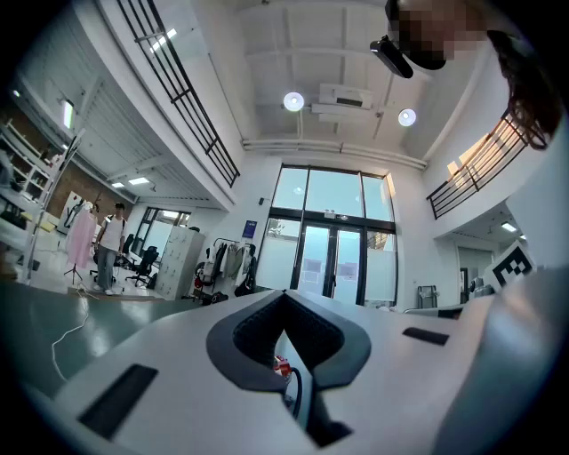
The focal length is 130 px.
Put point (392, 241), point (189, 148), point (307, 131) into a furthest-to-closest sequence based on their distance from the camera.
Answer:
point (307, 131), point (392, 241), point (189, 148)

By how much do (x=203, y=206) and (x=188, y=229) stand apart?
1022 millimetres

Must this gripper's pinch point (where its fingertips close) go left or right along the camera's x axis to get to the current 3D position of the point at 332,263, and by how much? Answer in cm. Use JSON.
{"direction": "right", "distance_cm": 123.0}

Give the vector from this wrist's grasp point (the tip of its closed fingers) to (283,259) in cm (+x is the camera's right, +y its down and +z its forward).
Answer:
(1.8, 81.0, 318.5)

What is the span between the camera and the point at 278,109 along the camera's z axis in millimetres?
3566

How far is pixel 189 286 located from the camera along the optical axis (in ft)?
9.444

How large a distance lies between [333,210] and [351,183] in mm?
1247

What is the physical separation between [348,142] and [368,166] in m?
1.107

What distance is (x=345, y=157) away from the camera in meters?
3.902

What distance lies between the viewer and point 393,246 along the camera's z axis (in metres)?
3.071

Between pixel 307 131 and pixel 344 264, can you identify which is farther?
pixel 307 131

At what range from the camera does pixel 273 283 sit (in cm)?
309.7

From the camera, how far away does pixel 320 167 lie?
4276 mm

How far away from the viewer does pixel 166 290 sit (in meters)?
2.502

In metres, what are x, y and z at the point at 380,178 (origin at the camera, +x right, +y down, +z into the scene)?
(3.438, -1.616, 3.944)

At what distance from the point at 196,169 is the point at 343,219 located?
3.622 m

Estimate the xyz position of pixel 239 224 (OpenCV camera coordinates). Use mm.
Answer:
(-1115, -3, 3444)

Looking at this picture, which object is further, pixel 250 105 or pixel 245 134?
pixel 245 134

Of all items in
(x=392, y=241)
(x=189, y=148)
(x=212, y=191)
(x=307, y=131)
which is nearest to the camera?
(x=189, y=148)

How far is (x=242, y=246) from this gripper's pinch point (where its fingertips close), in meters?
2.915

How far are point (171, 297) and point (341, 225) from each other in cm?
467.2

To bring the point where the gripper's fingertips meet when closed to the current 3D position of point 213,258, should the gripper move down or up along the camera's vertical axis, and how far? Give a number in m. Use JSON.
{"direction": "down", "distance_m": 0.725}

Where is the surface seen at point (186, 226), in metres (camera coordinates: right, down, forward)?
(-3.095, 0.055, 3.827)

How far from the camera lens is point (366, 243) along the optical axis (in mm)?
3164

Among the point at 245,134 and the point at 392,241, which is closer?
the point at 392,241

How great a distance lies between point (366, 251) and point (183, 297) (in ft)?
14.706

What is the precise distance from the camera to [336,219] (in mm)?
3446
